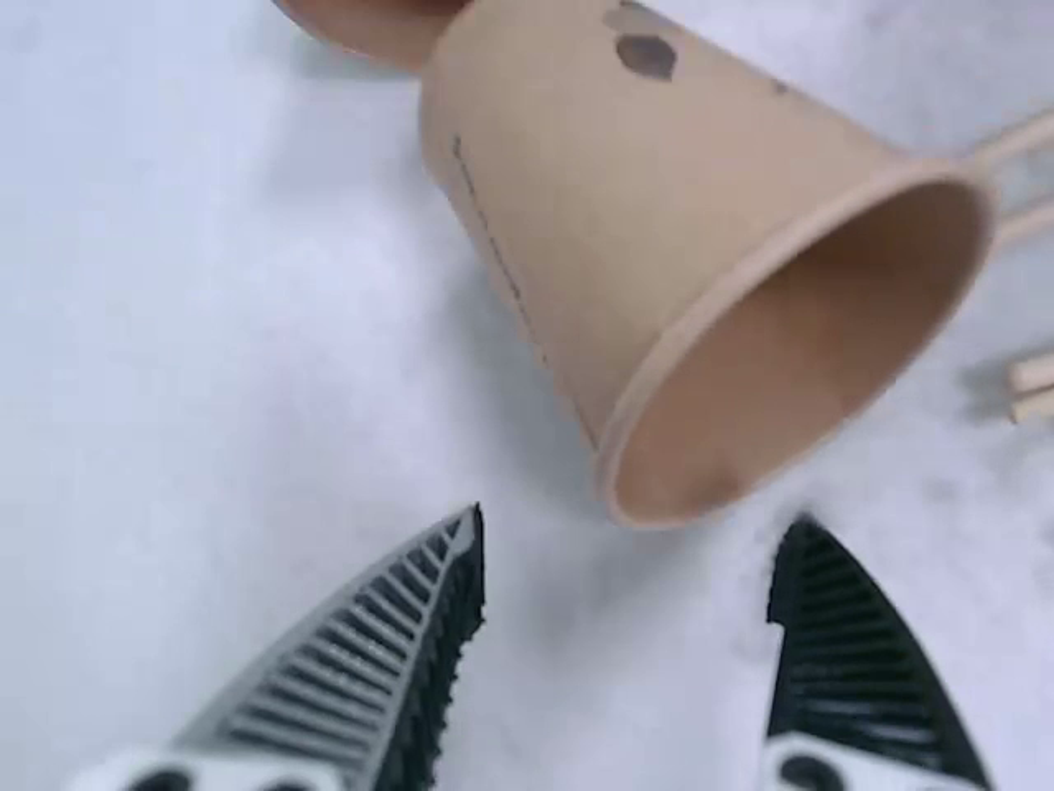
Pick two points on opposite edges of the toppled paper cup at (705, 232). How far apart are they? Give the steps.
Real span ≈ 7.6 cm
Edges: (630, 522), (749, 64)
Span in the image = √((749 - 630)² + (522 - 64)²) = 473 px
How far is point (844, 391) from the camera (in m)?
0.147
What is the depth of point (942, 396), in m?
0.149
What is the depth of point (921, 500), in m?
0.148
